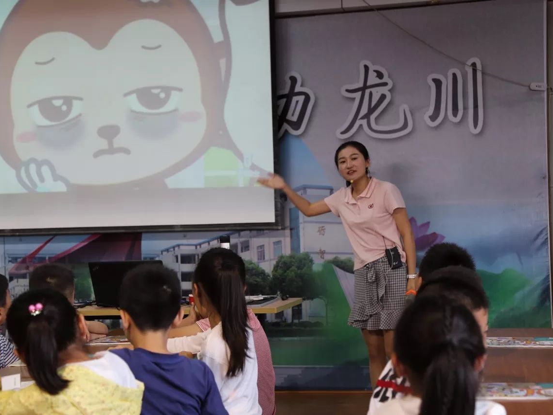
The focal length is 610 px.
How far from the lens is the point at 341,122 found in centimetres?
376

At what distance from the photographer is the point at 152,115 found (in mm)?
3940

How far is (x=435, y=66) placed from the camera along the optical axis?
365 cm

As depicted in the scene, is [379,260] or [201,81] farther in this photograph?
[201,81]

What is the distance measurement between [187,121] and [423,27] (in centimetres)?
158

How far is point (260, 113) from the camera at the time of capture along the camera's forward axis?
378 cm

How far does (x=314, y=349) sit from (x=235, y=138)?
1.41 metres

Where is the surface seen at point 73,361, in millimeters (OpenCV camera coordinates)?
(-434, 328, 1301)

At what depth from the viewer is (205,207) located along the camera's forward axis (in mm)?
3874

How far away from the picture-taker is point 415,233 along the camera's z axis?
3.67 m

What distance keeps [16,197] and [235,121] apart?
5.20 feet

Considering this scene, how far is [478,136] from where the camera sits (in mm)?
3607

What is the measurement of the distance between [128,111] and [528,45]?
2.50 metres

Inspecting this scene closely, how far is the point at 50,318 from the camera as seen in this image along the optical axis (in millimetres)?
1292

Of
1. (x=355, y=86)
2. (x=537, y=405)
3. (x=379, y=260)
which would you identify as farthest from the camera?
(x=355, y=86)

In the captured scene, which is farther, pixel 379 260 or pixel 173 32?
pixel 173 32

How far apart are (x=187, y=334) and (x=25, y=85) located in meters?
2.78

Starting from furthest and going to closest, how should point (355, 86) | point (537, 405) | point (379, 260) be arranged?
point (355, 86)
point (379, 260)
point (537, 405)

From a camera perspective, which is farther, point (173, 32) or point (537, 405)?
point (173, 32)

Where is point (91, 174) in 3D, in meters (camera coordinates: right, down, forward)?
(-1.22, -0.22, 4.01)

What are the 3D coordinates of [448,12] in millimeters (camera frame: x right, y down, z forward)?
(1034, -1175, 3633)

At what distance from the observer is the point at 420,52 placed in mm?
3671

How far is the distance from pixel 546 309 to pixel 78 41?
3383mm
